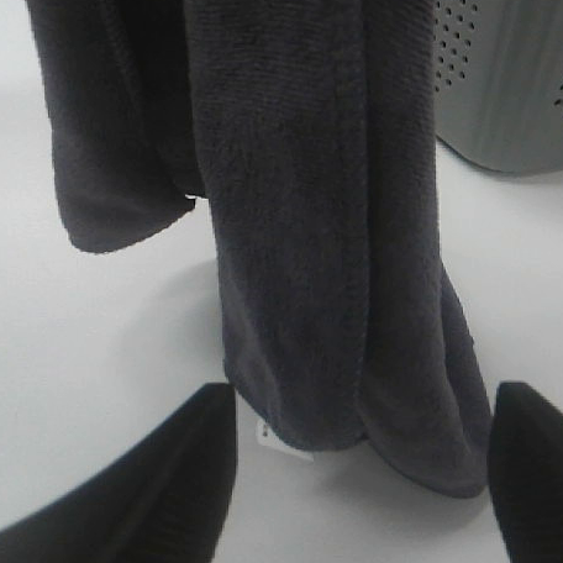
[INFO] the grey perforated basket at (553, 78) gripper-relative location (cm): right 8, then up 5, then forward 17
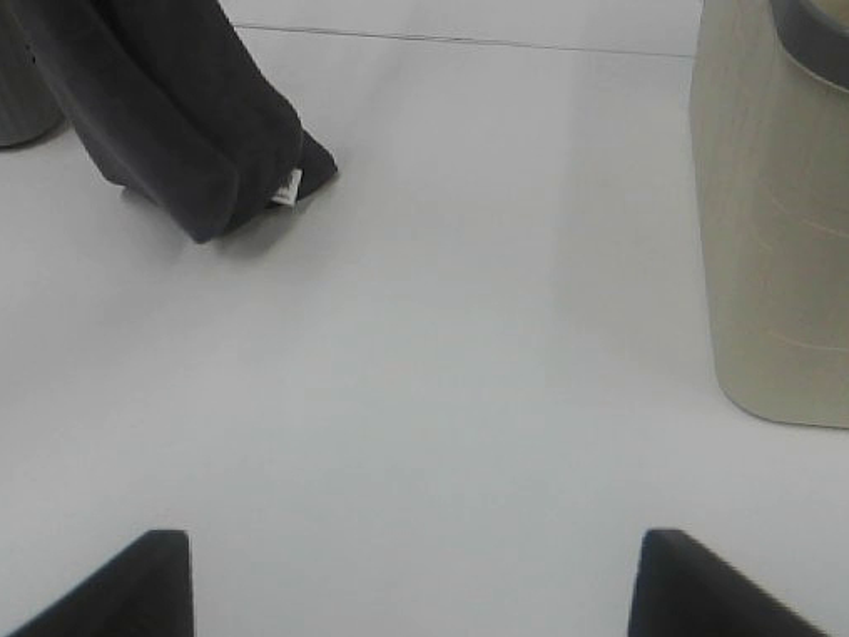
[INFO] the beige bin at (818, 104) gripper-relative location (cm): right 14, then up 5, then forward 20
